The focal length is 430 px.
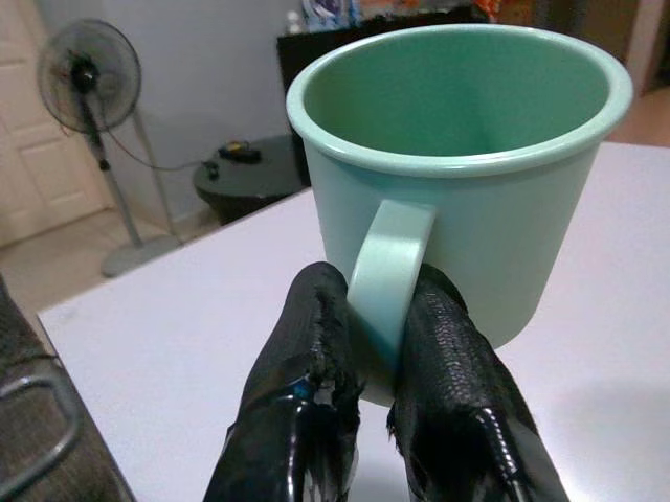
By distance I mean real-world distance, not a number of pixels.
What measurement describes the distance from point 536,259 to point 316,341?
7.0 cm

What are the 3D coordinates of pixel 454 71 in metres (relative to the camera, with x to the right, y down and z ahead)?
(0.039, -0.057, 0.138)

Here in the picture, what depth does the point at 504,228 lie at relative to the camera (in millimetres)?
91

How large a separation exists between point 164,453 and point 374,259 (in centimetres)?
25.5

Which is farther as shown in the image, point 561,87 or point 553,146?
point 561,87

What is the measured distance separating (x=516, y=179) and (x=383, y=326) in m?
0.040

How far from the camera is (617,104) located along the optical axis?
88 millimetres

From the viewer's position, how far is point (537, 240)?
101mm

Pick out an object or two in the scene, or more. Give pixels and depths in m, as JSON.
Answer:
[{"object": "green mug", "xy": [460, 179], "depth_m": 0.081}]

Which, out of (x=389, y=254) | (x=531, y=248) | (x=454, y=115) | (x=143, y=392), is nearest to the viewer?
(x=389, y=254)

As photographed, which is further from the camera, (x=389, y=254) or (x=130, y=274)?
(x=130, y=274)

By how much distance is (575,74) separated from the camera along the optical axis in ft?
0.361

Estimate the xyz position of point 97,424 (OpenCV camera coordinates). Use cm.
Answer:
(-16.6, 12.3, 29.5)

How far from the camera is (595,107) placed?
0.102 meters

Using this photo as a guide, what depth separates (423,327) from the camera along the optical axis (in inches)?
2.73

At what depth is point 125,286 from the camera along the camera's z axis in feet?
1.440

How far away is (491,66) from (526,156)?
66 mm

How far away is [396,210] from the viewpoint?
0.086m
